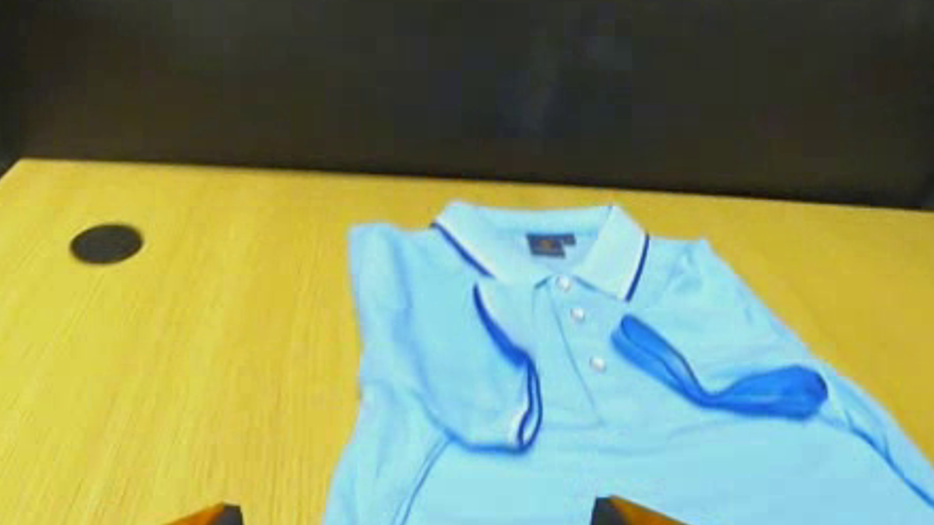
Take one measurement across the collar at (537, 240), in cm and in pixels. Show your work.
Physical size ≈ 15.1 cm
Edge pixels: (434, 226), (647, 255)
Apparent size = sqrt((647 - 434)^2 + (255 - 226)^2) = 215 px
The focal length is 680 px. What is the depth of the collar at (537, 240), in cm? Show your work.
Depth = focal length * physical size / apparent size = 680 * 15.1 / 215 = 47.8 cm
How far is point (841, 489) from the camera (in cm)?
28.0
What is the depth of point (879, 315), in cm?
43.6
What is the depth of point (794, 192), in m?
0.593
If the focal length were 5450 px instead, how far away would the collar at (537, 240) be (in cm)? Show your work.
Depth = focal length * physical size / apparent size = 5450 * 15.1 / 215 = 382.8 cm
